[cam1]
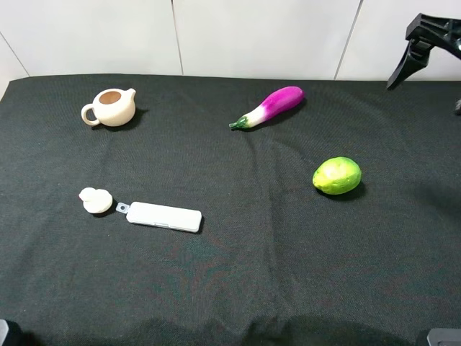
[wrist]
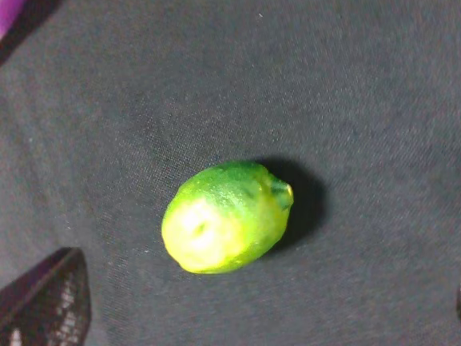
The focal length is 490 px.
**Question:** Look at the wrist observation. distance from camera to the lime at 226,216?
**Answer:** 0.271 m.

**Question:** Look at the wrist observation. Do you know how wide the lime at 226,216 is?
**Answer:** 0.083 m.

